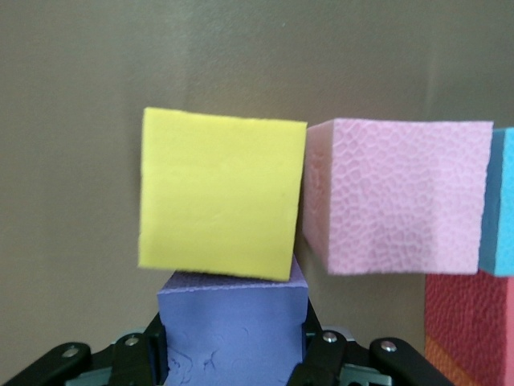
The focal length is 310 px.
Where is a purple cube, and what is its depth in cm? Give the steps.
Location: (233, 326)
Edges: (166, 335), (305, 321)
Size in pixels = sqrt((305 - 166)^2 + (335 - 321)^2) = 140 px
Physical size: about 5.6 cm
Depth = focal length * physical size / size in pixels = 310 * 5.6 / 140 = 12.4 cm
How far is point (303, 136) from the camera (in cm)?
11.3
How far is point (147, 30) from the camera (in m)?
0.163
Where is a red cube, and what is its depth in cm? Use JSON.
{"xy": [470, 322], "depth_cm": 15.0}
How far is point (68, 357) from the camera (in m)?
0.101
